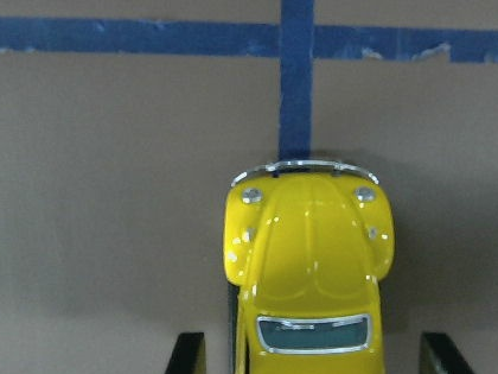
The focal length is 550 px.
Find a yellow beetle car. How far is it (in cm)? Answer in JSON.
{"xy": [308, 238], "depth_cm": 14.6}
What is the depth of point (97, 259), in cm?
17.1
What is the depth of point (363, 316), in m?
0.14
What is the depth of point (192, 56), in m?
0.17
